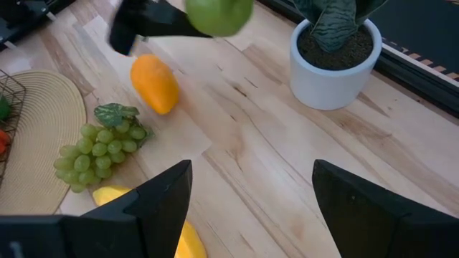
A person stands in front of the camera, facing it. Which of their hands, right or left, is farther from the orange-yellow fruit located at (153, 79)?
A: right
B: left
B
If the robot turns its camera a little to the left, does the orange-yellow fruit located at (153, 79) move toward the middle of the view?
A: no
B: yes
B
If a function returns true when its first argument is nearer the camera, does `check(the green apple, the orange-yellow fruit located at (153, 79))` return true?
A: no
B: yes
B
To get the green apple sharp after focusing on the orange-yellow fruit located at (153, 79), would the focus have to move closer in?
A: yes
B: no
A
